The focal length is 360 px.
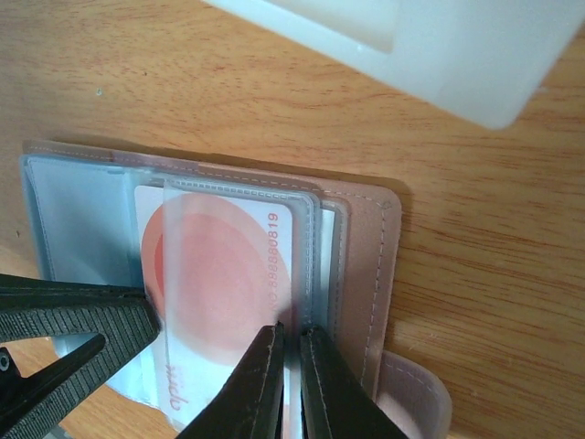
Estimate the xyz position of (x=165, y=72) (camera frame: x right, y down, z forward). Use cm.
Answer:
(-3.7, -4.3, 10.7)

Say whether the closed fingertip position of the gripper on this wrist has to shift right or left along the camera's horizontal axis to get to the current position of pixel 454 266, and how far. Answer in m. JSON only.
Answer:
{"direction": "right", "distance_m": 0.035}

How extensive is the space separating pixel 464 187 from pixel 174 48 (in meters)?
0.087

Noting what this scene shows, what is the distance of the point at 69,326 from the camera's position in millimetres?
106

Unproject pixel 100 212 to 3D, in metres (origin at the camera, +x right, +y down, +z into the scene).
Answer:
(-0.069, -0.002, 0.130)

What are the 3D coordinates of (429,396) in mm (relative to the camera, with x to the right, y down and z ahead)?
(33, 43, 86)

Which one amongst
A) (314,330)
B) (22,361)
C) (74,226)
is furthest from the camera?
(22,361)

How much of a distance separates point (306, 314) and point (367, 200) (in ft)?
0.114

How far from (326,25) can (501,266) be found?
6.3 cm

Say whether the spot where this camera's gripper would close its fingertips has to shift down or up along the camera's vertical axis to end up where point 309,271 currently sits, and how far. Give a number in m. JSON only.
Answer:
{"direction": "up", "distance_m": 0.020}

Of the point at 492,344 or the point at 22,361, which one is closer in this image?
the point at 492,344

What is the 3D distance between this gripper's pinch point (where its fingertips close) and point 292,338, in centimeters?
0.2

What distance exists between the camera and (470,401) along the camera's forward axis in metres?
0.081

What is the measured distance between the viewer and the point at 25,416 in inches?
4.05

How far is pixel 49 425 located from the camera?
107 millimetres

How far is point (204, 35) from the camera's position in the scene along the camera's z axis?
3.81 inches

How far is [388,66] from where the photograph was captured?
0.244 ft

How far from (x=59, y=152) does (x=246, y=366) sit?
5.06 inches

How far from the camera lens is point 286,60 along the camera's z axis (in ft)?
0.282

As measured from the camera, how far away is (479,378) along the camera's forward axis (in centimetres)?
7.9

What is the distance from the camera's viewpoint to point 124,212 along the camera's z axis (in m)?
0.124

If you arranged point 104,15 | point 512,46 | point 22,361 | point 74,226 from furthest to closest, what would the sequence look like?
point 22,361 > point 74,226 > point 104,15 > point 512,46

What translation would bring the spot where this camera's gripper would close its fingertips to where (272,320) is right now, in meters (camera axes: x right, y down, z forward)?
(-0.005, -0.005, 0.003)

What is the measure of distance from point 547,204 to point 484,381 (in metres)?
0.041

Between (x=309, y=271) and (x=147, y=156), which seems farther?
(x=147, y=156)

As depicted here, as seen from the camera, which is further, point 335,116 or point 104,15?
point 104,15
